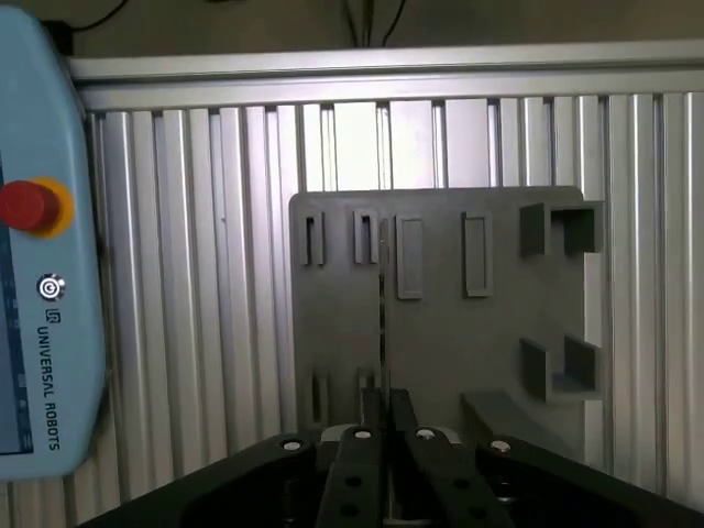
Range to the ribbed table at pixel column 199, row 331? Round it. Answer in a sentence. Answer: I'd say 12 inches.
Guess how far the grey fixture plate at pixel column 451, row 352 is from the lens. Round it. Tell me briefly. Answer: 12 inches or so.
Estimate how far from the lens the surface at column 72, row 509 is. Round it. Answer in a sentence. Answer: Its depth is about 12 inches.
